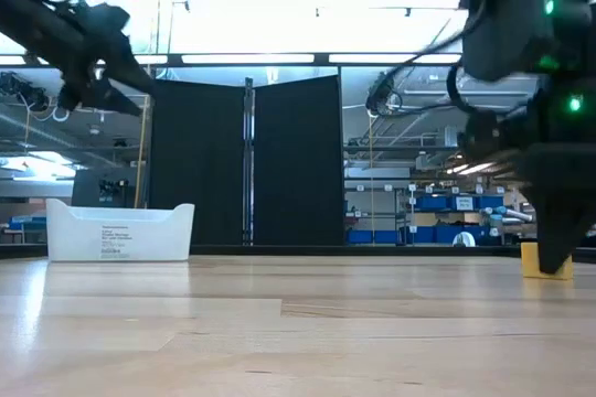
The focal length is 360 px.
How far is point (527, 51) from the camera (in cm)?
24.9
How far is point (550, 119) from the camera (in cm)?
28.9
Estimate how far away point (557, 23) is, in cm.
24.2
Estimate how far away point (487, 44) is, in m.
0.261
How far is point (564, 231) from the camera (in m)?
0.273
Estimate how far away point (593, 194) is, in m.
0.245
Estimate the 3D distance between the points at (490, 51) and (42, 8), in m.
0.467
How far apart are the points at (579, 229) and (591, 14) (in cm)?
15.2
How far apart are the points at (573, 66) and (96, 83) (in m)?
0.537
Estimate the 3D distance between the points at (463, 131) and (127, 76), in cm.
38.1
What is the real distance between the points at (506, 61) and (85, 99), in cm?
48.7
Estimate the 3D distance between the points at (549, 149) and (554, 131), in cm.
6.9
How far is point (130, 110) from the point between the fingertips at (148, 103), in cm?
3.5
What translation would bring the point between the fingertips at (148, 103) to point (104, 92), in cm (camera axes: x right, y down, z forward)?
-6.3, -1.6, 0.1
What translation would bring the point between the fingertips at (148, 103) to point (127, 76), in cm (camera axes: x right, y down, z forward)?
-0.2, -1.5, -6.5
